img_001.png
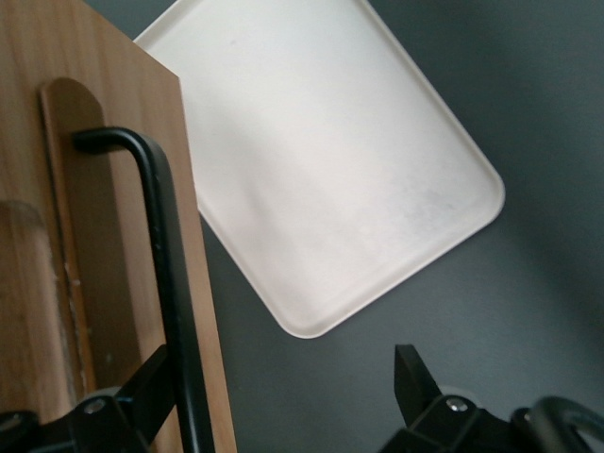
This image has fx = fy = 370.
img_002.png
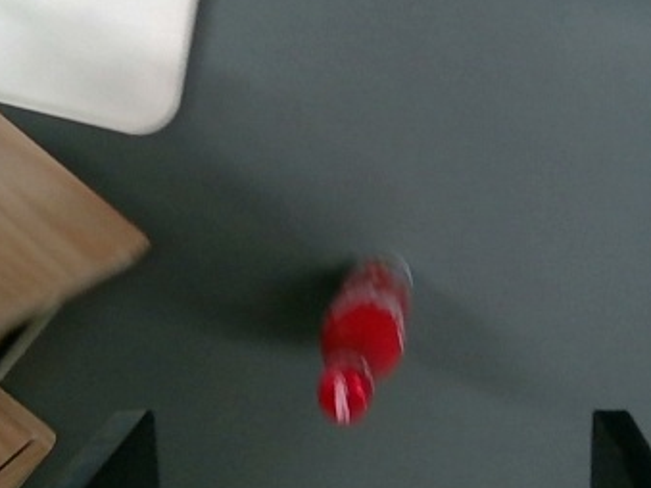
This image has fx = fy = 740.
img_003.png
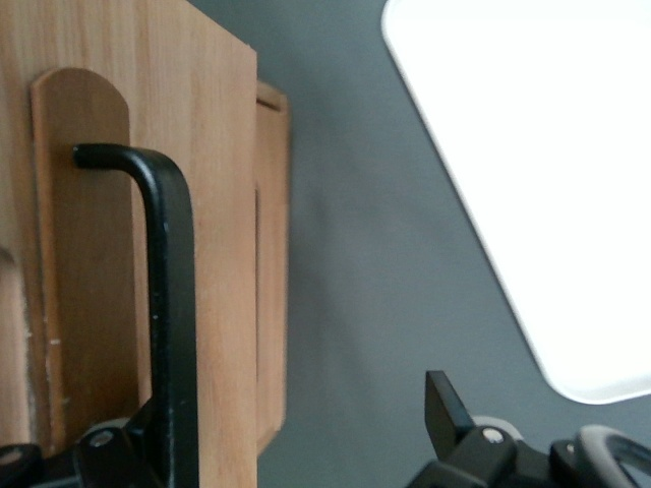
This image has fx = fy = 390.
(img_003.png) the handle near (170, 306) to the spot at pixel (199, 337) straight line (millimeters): 71
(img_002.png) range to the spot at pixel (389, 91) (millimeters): 536
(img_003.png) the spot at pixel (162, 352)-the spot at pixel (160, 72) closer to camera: spot at pixel (162, 352)
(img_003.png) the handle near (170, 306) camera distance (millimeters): 105
